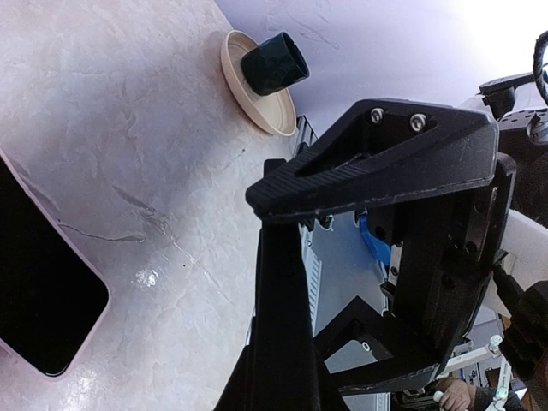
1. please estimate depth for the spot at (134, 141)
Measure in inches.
9.2 in
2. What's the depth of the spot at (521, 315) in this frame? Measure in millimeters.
76 mm
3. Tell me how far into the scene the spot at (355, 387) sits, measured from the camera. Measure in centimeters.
11.5 cm
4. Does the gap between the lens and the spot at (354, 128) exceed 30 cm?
no
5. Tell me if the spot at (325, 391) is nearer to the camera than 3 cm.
no
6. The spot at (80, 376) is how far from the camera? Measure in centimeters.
13.4 cm
